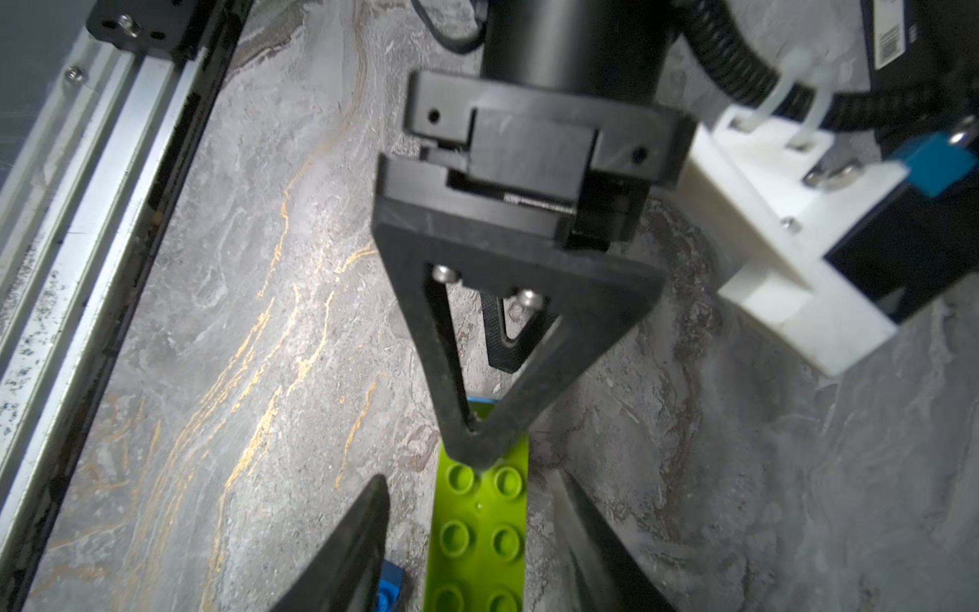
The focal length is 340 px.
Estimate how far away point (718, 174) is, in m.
0.079
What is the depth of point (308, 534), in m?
0.204
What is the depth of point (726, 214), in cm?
8.8
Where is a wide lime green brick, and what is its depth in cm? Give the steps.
Pixel: (476, 540)
Endpoints: (431, 521), (525, 524)
Size in pixels = sqrt((525 - 431)**2 + (524 - 521)**2) = 94 px
Real size ~ 3.1 cm
Depth = focal length * real size / size in pixels = 340 * 3.1 / 94 = 11.2 cm
